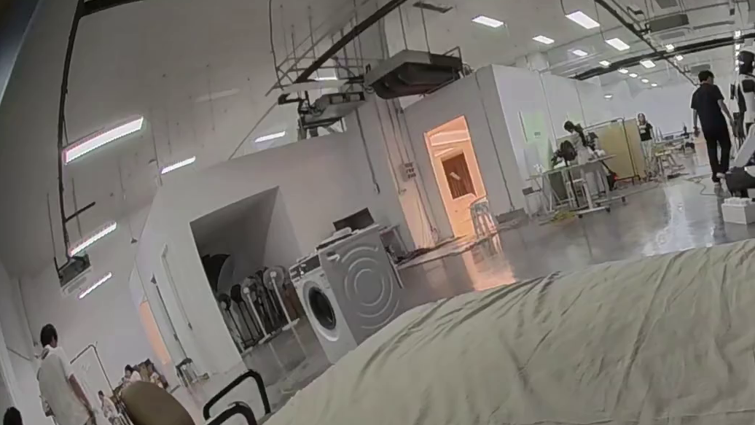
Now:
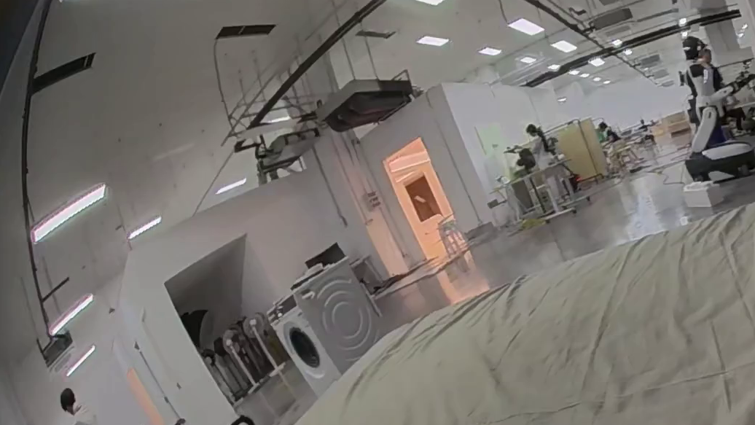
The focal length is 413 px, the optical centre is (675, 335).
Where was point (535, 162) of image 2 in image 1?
[575, 155]
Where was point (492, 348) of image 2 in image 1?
[520, 345]
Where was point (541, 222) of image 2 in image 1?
[573, 216]
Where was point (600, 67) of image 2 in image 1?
[649, 69]
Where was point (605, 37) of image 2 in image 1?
[659, 40]
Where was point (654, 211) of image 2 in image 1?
[687, 221]
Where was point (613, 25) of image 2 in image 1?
[668, 29]
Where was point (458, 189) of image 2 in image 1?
[495, 171]
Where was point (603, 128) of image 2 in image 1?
[646, 130]
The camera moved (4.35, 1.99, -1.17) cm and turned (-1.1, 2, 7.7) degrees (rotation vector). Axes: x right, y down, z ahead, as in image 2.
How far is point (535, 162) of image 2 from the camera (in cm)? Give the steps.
Match in image 1: (575, 155)
Lens distortion: too large to triangulate
Depth by eye ~ 591.5 cm
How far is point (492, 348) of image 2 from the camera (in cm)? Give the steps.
Match in image 1: (520, 345)
Lens distortion: too large to triangulate
Depth by eye ~ 81.9 cm
